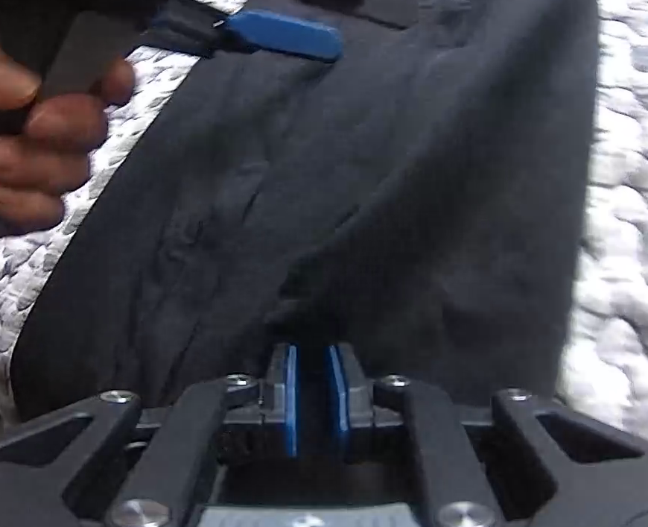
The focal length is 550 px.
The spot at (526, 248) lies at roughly 164 millimetres from the camera.
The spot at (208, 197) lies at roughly 238 millimetres from the camera.
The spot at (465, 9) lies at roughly 255 millimetres from the camera.
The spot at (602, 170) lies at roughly 173 millimetres from the camera.
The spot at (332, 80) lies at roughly 259 millimetres from the camera.
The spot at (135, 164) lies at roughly 280 millimetres from the camera.
